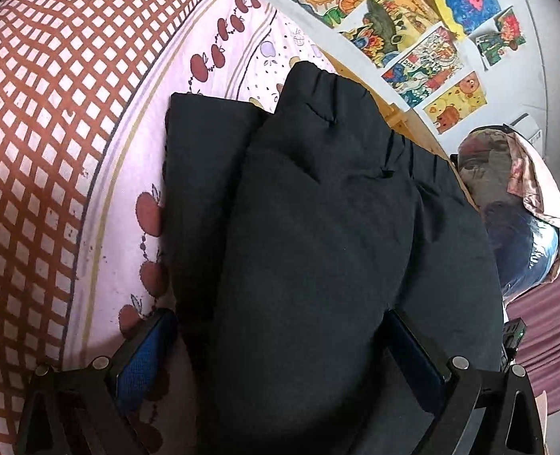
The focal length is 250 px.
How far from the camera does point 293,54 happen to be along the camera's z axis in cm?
21.3

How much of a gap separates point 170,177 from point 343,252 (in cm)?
8.8

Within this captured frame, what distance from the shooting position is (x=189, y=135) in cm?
11.3

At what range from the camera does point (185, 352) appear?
101 mm

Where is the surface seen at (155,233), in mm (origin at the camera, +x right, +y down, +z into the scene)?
(-60, 2, 108)

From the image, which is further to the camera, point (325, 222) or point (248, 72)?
point (248, 72)

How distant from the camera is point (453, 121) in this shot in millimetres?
966

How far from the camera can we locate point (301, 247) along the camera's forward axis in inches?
3.63

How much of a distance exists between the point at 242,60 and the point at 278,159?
12.2 cm

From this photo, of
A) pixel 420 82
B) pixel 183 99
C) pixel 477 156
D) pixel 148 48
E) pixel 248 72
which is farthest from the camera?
pixel 420 82

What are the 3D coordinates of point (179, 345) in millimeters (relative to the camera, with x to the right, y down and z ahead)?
(-48, 56, 101)

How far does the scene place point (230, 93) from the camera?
16.0 centimetres

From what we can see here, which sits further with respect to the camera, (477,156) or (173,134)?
(477,156)

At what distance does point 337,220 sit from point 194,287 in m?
0.07

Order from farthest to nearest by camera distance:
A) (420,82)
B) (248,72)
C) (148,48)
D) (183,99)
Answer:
(420,82) → (248,72) → (183,99) → (148,48)

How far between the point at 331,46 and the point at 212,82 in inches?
30.35

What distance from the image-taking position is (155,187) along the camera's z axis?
10.9 cm

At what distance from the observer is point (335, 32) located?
2.024 feet

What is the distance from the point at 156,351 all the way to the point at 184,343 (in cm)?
2.2

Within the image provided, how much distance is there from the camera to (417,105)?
0.89 metres

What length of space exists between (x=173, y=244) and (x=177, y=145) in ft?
0.16

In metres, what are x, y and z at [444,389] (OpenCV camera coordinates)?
(0.054, 0.051, 0.053)

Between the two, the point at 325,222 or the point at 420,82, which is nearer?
the point at 325,222
